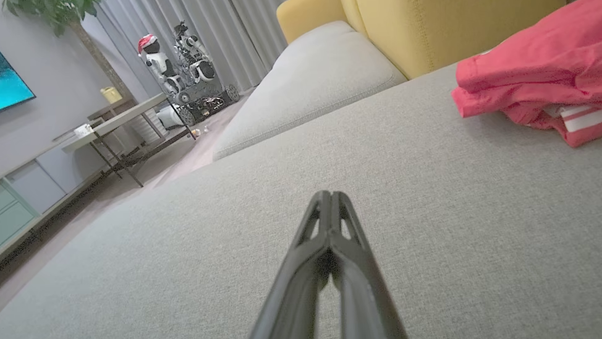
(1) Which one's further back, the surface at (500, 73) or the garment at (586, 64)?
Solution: I'd go with the surface at (500, 73).
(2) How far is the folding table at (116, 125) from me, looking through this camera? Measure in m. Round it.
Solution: The folding table at (116, 125) sits about 2.16 m away.
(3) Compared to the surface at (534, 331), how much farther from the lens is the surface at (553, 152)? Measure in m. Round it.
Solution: The gap is 0.07 m.
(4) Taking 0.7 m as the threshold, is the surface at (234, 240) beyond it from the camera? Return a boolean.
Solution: False
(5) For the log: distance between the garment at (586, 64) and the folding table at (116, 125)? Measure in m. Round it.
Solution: It's about 2.44 m.
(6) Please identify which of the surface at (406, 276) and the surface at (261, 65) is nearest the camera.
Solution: The surface at (406, 276) is closer.
